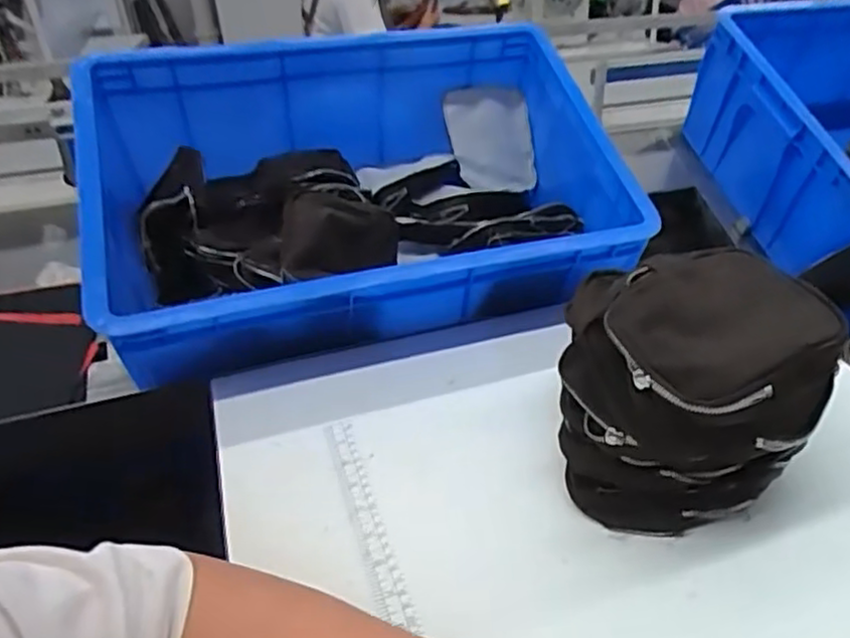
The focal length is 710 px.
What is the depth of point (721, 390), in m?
0.423
